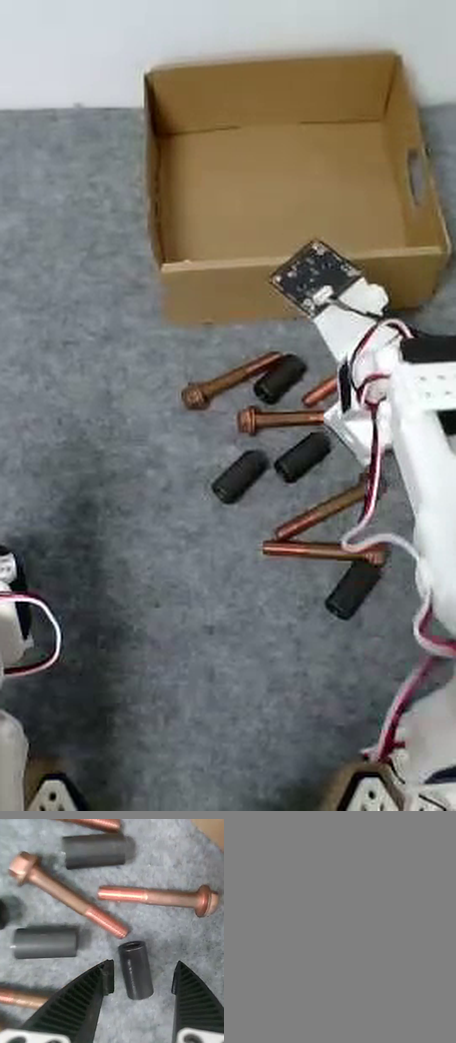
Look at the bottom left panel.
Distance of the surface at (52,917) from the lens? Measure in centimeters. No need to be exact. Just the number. 14
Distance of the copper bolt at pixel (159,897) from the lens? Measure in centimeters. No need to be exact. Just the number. 14
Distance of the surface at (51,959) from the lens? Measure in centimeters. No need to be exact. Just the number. 14
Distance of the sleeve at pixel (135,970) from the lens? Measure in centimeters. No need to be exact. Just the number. 13
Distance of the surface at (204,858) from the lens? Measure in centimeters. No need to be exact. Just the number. 14
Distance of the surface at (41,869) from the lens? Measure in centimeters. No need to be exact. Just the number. 12
